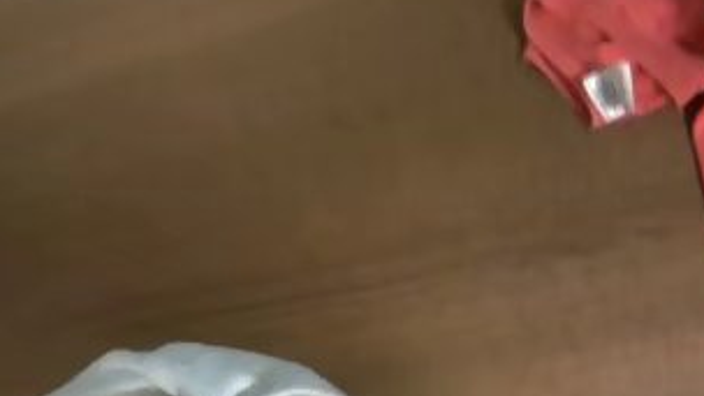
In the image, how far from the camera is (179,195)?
0.623m

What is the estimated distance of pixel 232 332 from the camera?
577mm

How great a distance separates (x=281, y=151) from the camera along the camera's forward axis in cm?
62.1

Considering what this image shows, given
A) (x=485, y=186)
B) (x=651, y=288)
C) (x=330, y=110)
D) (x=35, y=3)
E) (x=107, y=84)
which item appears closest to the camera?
(x=651, y=288)

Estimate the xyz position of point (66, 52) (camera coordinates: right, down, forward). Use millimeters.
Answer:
(-280, -143, 696)

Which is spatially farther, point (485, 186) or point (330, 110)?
point (330, 110)

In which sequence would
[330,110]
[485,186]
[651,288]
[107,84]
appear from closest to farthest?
1. [651,288]
2. [485,186]
3. [330,110]
4. [107,84]

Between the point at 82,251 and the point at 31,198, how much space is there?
79 millimetres

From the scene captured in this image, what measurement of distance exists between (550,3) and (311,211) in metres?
0.242

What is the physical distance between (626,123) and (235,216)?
299 millimetres

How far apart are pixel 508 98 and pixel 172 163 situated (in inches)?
10.92

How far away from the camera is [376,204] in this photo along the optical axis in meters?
0.594

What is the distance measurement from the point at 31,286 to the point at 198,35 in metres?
0.270

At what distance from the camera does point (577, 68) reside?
0.584m

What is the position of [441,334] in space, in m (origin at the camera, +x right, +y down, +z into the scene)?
(0.059, 0.095, 0.555)

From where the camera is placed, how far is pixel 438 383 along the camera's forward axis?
0.544 meters

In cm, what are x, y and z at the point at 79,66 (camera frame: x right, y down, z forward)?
(-26.1, -12.7, 68.6)

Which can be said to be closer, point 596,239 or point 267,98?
point 596,239

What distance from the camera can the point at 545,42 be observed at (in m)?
0.601

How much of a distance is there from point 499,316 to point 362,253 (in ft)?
0.345

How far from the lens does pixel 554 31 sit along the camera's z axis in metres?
0.601

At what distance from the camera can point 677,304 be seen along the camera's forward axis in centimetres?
54.0

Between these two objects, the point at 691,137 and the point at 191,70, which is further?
the point at 191,70
